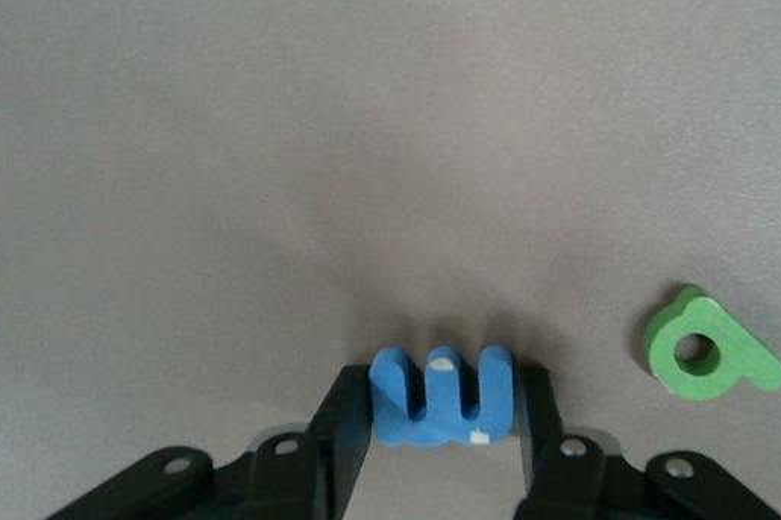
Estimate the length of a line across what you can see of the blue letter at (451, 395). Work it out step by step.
Physical size ≈ 3.5 cm
Opposite edges: (372, 398), (515, 394)
Size in pixels = √((515 - 372)² + (398 - 394)²) = 143 px
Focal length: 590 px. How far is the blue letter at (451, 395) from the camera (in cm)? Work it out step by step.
Depth = focal length · physical size / size in pixels = 590 · 3.5 / 143 = 14.4 cm
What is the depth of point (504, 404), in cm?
14.4
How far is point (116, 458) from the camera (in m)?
0.163
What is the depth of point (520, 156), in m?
0.143
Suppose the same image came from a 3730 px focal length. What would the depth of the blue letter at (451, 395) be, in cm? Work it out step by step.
Depth = focal length · physical size / size in pixels = 3730 · 3.5 / 143 = 91.3 cm
